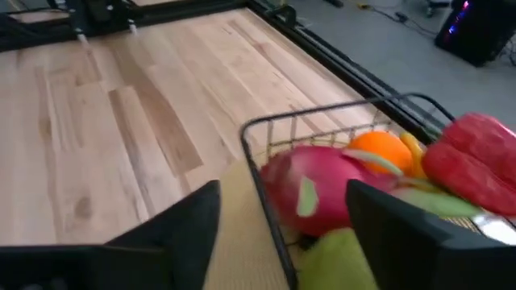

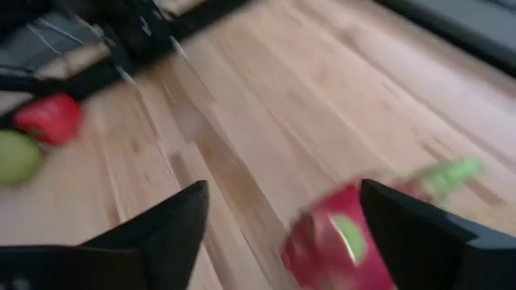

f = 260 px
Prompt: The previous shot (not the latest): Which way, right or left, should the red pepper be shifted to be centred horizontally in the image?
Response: left

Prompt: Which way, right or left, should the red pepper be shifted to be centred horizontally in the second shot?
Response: right

